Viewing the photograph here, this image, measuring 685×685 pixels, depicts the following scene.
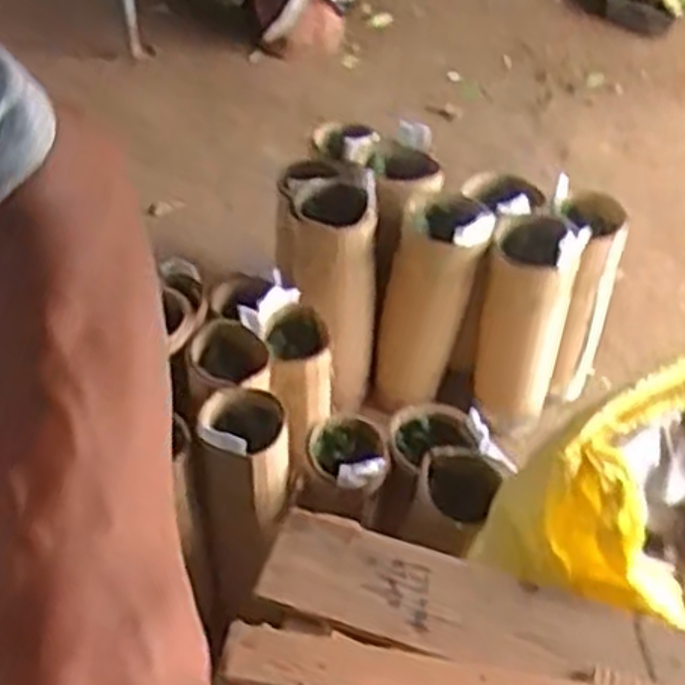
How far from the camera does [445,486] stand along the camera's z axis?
1.336 m

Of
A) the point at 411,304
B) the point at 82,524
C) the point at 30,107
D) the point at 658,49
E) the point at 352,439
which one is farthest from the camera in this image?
the point at 658,49

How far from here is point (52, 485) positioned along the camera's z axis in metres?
0.275

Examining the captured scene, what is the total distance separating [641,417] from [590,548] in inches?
6.52

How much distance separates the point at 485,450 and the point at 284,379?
0.334 m

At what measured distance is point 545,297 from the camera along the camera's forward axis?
1.529 metres

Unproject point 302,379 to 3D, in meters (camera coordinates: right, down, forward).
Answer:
(-0.062, 0.057, 1.514)

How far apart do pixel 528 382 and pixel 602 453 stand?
779 mm

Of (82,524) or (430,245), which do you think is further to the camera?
(430,245)

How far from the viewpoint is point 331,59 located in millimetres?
2765

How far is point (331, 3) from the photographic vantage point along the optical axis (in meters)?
2.655

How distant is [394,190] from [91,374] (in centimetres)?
136.9

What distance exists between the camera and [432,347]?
1.711 m

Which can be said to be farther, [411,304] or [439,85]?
[439,85]

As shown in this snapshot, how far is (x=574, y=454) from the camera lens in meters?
0.932

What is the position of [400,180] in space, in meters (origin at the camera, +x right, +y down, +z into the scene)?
(0.095, -0.265, 1.623)

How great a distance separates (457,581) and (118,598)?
2.018 ft

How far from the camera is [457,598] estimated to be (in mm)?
826

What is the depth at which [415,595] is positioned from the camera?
0.827 m

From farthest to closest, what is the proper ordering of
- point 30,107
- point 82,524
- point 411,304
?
point 411,304 > point 30,107 > point 82,524

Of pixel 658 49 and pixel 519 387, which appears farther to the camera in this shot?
pixel 658 49

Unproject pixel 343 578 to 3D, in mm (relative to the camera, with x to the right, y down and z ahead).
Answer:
(1, 202, 835)

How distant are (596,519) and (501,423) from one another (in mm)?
956
